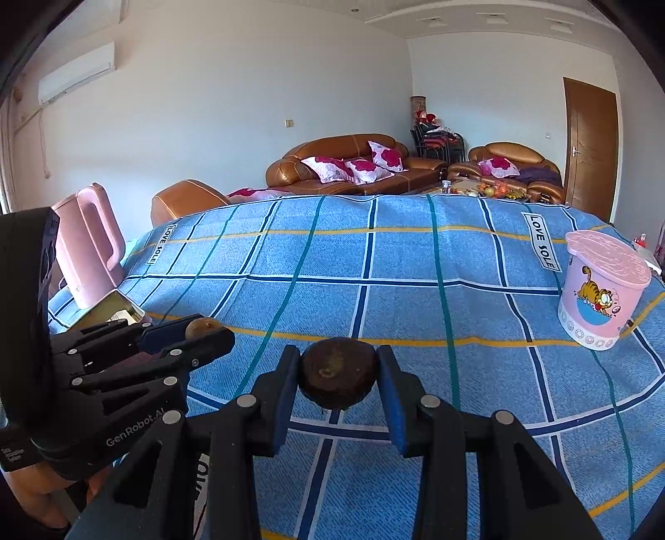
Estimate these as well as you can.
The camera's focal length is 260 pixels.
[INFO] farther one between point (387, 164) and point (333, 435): point (387, 164)
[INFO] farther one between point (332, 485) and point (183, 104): point (183, 104)
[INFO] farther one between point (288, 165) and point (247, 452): point (288, 165)
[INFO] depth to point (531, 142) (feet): 8
